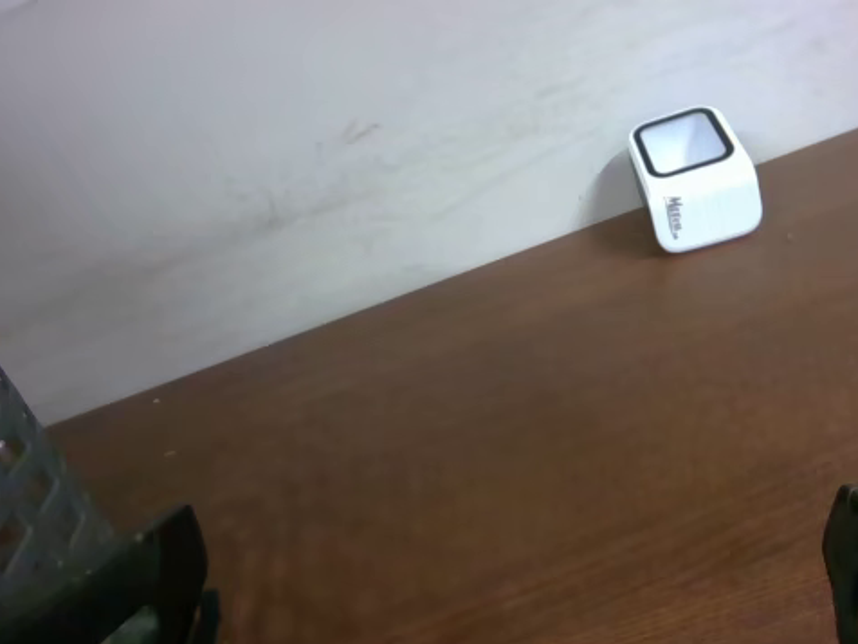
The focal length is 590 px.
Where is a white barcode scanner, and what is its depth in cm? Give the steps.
Pixel: (689, 156)
Endpoints: (644, 194), (751, 161)
Size in pixels = sqrt((751 - 644)**2 + (194 - 161)**2) = 112 px
Real size ~ 8.8 cm
Depth = focal length * real size / size in pixels = 590 * 8.8 / 112 = 46.4 cm
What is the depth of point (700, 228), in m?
0.499
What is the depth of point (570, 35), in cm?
54.4
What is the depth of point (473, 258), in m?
0.639
